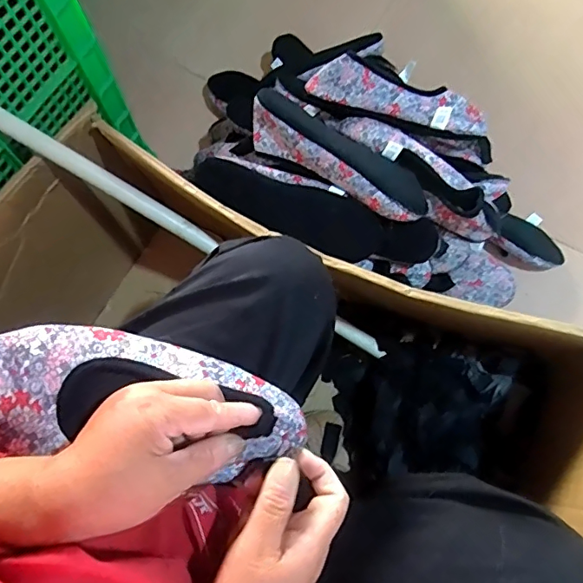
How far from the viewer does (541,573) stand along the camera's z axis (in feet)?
1.273

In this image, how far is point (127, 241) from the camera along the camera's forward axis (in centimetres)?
83.3

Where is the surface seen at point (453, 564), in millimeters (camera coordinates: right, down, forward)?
(129, 218, 403)

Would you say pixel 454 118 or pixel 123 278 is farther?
pixel 123 278

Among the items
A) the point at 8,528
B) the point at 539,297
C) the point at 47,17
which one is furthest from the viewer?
the point at 539,297

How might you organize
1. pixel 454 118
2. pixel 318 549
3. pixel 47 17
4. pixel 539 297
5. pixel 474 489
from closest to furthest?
pixel 318 549, pixel 474 489, pixel 47 17, pixel 454 118, pixel 539 297

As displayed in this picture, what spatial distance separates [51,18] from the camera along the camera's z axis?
609 millimetres

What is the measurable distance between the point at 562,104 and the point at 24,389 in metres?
1.113

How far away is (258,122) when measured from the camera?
0.669m

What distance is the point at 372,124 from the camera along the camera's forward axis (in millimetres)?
690

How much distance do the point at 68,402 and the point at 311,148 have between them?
0.418 m

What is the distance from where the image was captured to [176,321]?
412 mm

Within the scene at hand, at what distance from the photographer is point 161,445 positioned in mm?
303

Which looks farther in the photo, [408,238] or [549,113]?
[549,113]

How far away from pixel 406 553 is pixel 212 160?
20.11 inches

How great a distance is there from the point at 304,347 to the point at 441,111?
0.418 metres

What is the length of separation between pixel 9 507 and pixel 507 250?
79.4cm

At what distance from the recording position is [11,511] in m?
0.286

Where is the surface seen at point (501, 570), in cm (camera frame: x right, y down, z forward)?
(16.4, 21.7, 39.4)

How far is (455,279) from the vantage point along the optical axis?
743 millimetres

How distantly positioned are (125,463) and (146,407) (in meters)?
0.033

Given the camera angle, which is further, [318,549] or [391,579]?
[391,579]

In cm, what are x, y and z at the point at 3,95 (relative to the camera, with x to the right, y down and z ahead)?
(-34.9, -23.7, 61.1)
